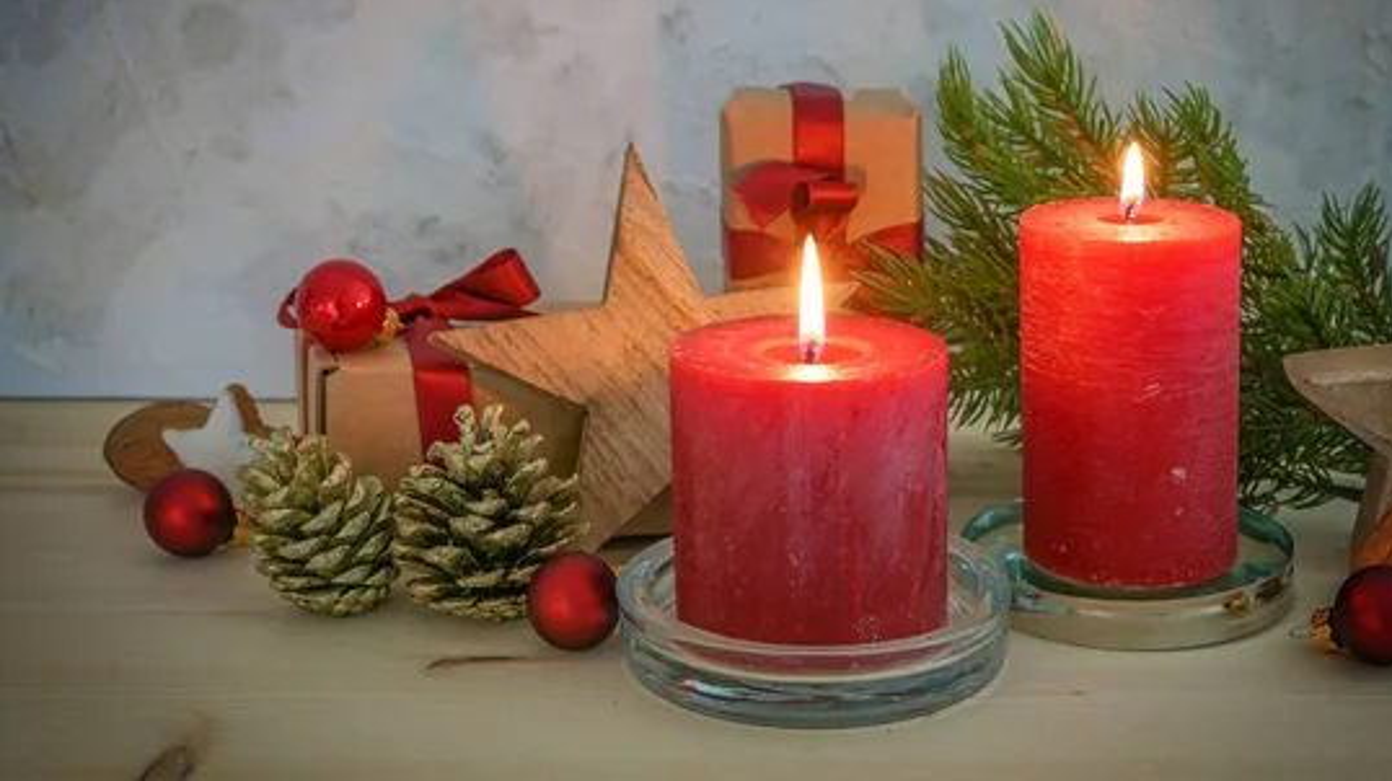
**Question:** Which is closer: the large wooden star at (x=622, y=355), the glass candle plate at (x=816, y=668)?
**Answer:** the glass candle plate

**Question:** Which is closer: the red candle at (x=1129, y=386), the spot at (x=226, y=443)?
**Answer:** the red candle at (x=1129, y=386)

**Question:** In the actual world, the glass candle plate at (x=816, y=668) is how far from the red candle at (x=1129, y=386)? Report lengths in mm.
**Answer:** 132 mm

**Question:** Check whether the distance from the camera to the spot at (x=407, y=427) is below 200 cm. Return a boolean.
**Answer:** true

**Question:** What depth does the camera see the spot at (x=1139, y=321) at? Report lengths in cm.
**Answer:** 93 cm

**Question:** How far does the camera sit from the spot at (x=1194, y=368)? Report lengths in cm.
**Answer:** 93 cm

